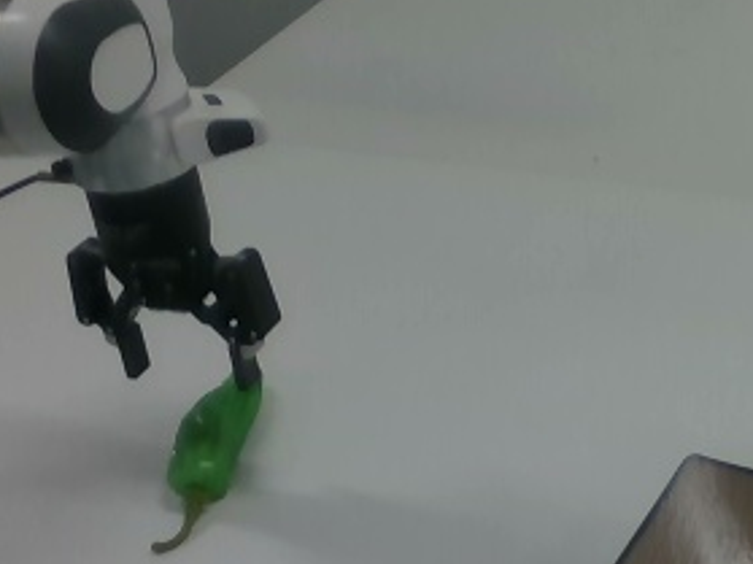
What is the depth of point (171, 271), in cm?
112.4
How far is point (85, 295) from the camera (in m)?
1.16
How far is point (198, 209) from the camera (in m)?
1.11
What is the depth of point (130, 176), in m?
1.06
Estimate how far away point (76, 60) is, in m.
0.94
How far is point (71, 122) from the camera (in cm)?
94.8
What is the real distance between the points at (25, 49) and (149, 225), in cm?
18.3
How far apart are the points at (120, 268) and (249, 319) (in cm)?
10.2
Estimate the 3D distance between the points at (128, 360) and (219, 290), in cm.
9.5
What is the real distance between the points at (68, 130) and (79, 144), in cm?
1.5
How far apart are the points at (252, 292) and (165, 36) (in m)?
0.18
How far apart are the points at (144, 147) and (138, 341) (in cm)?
19.3
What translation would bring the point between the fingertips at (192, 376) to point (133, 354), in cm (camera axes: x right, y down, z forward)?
-4.4, -1.5, 0.3
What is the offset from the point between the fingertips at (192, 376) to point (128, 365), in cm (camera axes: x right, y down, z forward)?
-4.7, -0.8, 0.2
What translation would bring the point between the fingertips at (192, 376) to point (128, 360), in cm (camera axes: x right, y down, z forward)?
-4.7, -1.2, -0.1
